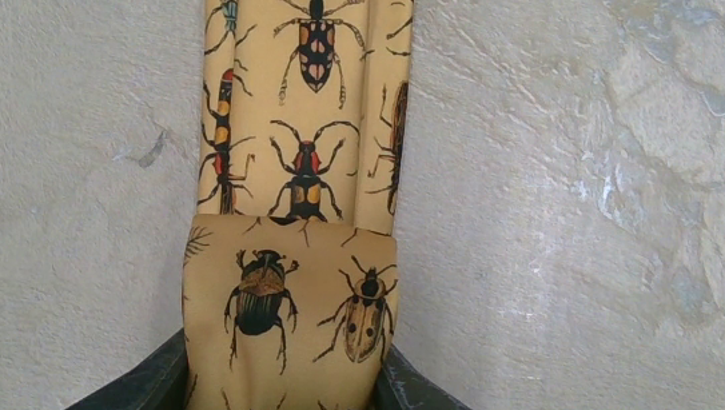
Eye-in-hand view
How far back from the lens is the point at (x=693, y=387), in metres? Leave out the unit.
0.158
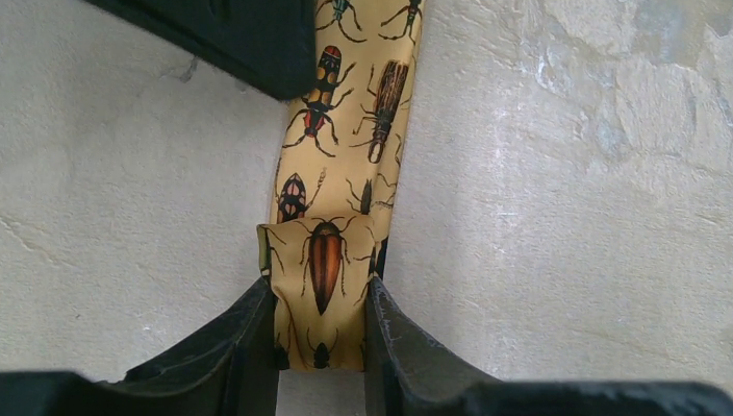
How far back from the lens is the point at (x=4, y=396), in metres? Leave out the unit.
0.031
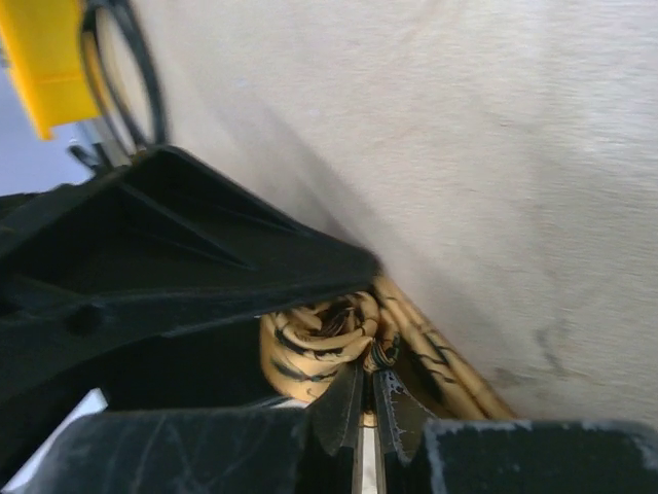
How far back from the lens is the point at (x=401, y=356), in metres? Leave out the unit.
0.143
